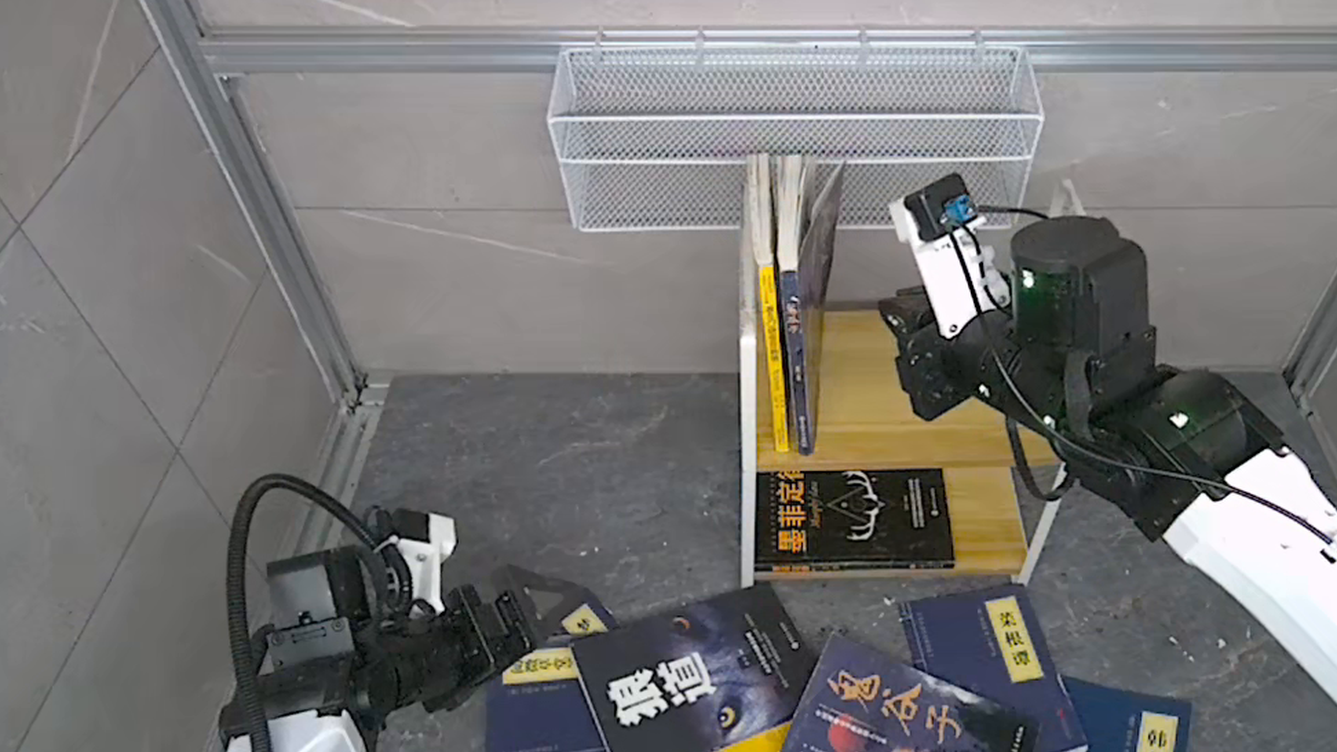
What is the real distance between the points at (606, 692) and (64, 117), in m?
0.64
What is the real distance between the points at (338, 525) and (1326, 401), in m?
1.20
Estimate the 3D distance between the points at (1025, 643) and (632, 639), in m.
0.39
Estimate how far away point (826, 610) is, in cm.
102.6
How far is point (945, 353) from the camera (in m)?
0.64
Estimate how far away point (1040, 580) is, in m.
1.04
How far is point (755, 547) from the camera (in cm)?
96.6
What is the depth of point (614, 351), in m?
1.25
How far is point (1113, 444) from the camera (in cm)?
51.9
